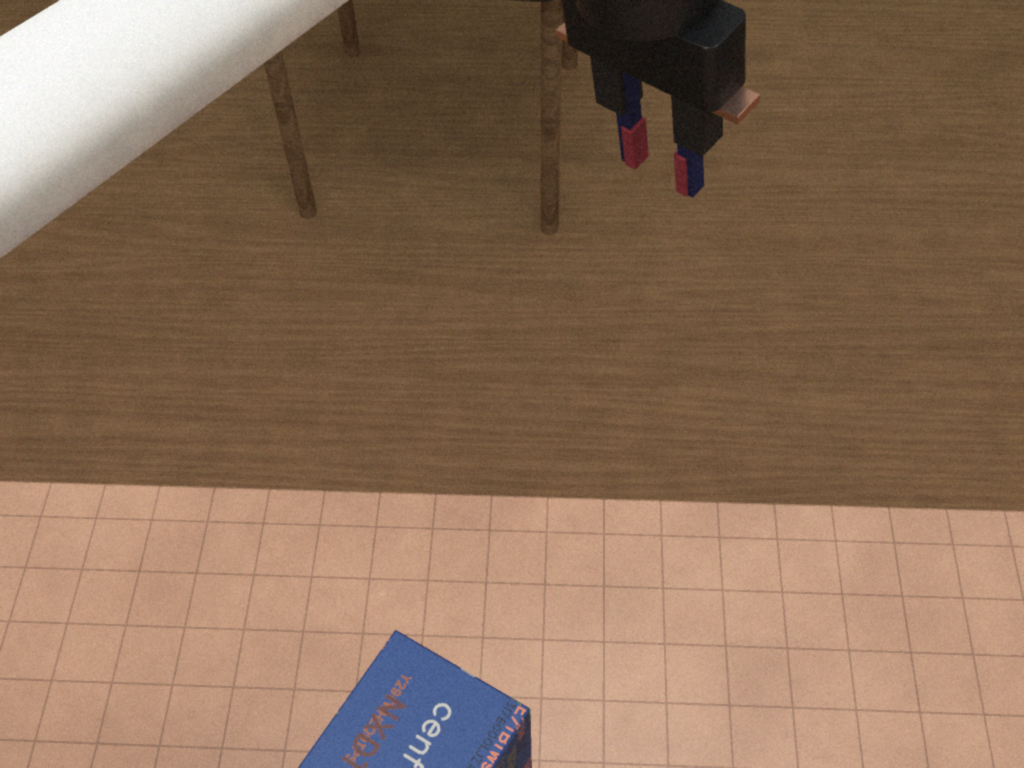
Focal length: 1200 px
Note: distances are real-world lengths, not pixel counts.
### What is the direct line distance between the spot at 770,27 and the spot at 153,109? Tell me briefly.
196.7cm or so.

### What is the direct line distance between the spot at 43,68 and the spot at 599,102? Tell me briefly.
43.5cm or so.

### What is the direct line distance between the spot at 114,26 and the spot at 4,465? Tell me briefly.
146.4cm or so.

### What is the depth value of the spot at 43,68? Answer in a sentence.
The depth is 29.3cm.

### Tell me how far into the scene the spot at 599,102 sits, measured from the camera. Tell me briefly.
Maybe 68.7cm.

### Give me the range from the camera to the spot at 979,191. Tell me briefly.
Estimated at 188.5cm.

### What's the depth to the spot at 114,26? Tell me briefly.
Close to 30.6cm.

